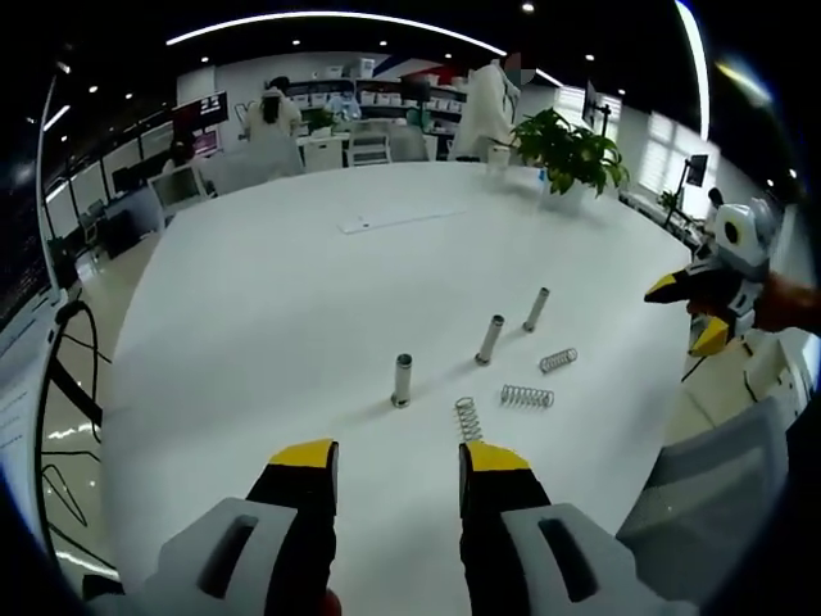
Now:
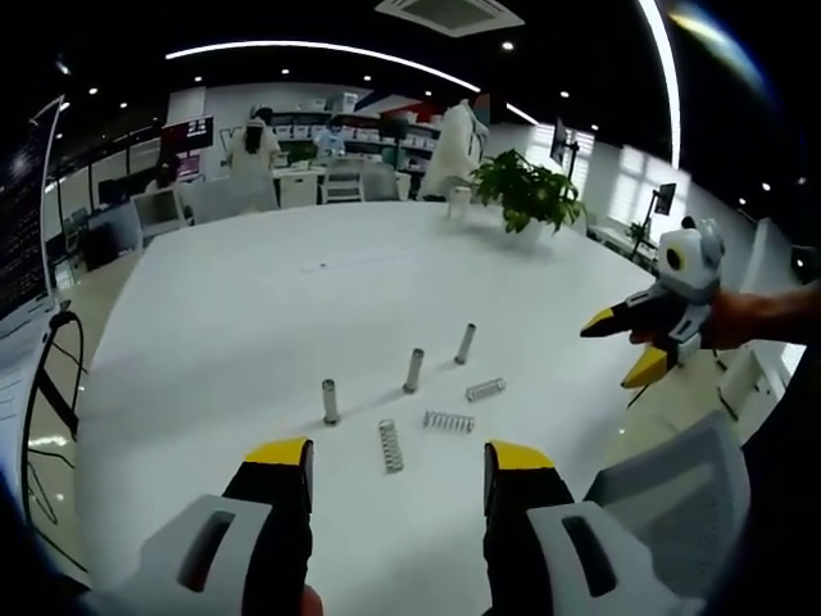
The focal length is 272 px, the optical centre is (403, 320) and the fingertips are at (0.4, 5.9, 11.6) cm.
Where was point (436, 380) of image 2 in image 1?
[508, 350]
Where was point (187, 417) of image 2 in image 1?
[224, 407]
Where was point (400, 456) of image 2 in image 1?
[480, 437]
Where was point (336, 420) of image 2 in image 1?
[407, 399]
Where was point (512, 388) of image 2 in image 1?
[582, 358]
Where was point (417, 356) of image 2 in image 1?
[497, 323]
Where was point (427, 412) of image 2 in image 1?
[506, 386]
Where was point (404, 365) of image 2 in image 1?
[475, 333]
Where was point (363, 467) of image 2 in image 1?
[439, 450]
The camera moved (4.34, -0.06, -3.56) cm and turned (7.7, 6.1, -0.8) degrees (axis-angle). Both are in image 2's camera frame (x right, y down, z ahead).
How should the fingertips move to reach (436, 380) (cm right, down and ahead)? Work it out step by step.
In image 1: (508, 350)
Lens distortion: too large to triangulate
Depth: about 32.1 cm
Right of the camera: about 4.0 cm
Down from the camera: about 7.3 cm
From the fingertips = (right, down, depth) - fingertips = (4.0, 7.3, 32.1) - (0.4, 5.9, 11.6) = (3.6, 1.4, 20.5) cm
Between the fingers? no
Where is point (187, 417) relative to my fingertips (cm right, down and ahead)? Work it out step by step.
In image 1: (224, 407)
Lens distortion: too large to triangulate
Depth: about 21.3 cm
Right of the camera: about -23.6 cm
Down from the camera: about 10.6 cm
From the fingertips = (right, down, depth) - fingertips = (-23.6, 10.6, 21.3) - (0.4, 5.9, 11.6) = (-24.0, 4.7, 9.7) cm
Between the fingers? no
